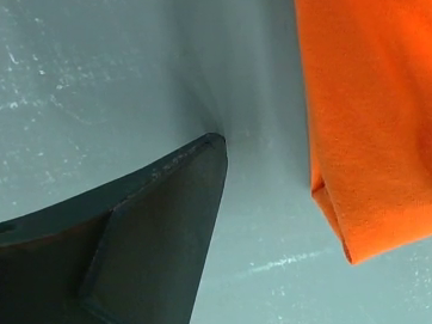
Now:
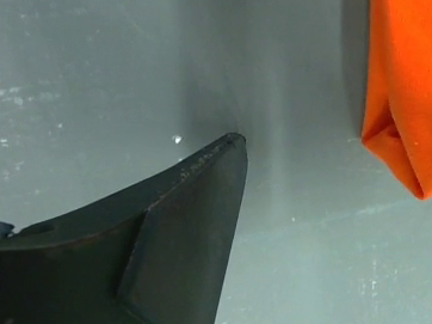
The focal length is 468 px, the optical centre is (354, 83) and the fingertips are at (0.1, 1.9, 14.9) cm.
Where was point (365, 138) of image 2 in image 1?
[313, 190]
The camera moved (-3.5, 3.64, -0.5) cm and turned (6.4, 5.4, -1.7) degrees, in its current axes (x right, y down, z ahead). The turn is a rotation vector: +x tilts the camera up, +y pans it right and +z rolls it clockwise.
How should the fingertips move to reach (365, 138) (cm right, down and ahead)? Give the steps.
In image 1: (313, 190)
Lens distortion: small
With the camera's turn undone = (313, 190) rotated by (-6.4, -5.4, 1.7) degrees = (262, 247)
Parallax in y = 247 - 138 = 109 px
Pixels from centre = 247 - 83 = 164 px
Depth = (focal length × move down - pixels from centre × move ahead) / parallax = (468 × 3.64 - 164 × (-0.5)) / 109 = (1703.52 - (-82)) / 109 = 1785.52 / 109 = 16.4 cm
Right of the camera = (x - centre x) × depth / focal length = (365 - 354) × 16.4 / 468 = 0.4 cm
Down from the camera = (y - centre y) × depth / focal length = (138 - 83) × 16.4 / 468 = 1.9 cm
From the fingertips = (right, down, depth) - fingertips = (0.4, 1.9, 16.4) - (0.1, 1.9, 14.9) = (0.3, 0.0, 1.5) cm
Would closing now pinch that exact spot? maybe
